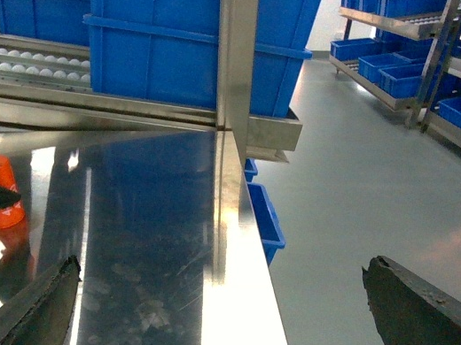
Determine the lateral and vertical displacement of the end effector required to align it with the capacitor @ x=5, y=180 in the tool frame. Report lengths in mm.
Left: 234 millimeters; down: 137 millimeters.
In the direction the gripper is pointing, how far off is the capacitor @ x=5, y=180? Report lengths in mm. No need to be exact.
Roughly 291 millimeters.
